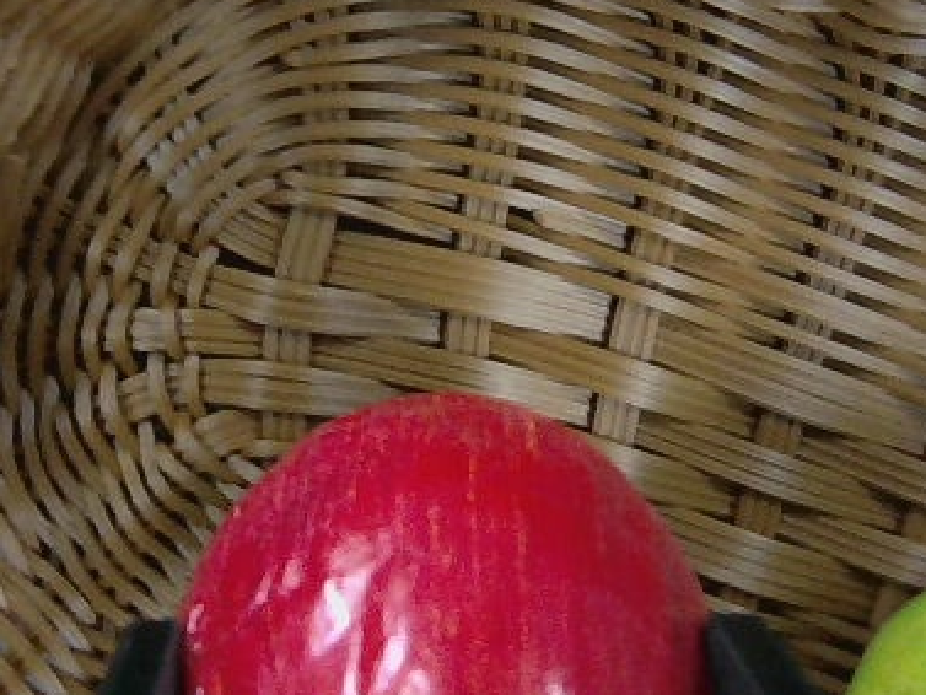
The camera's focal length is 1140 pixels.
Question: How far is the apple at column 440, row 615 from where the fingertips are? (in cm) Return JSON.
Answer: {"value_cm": 3.3}

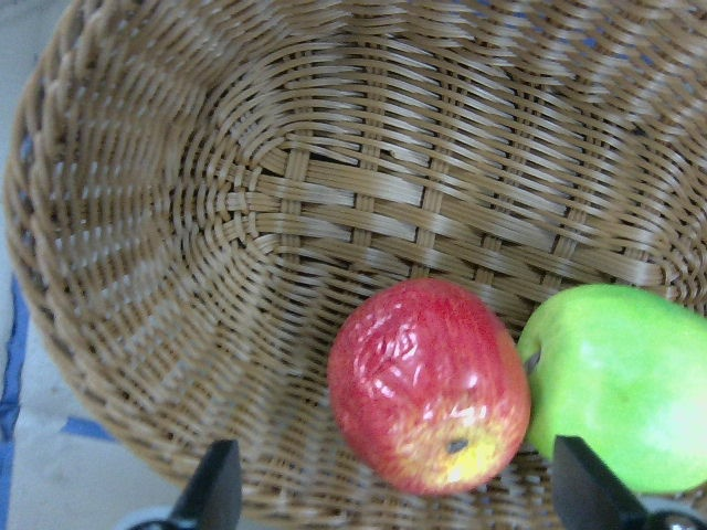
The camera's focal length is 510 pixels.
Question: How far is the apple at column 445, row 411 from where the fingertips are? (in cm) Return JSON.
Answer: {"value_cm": 2.6}

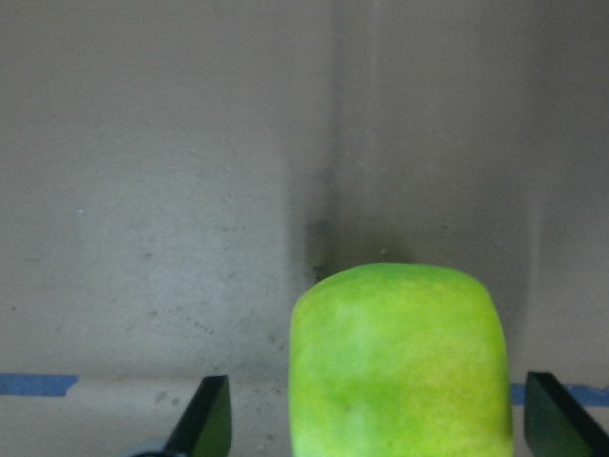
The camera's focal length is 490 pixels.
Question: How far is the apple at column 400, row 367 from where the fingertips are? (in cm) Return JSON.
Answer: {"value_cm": 3.0}

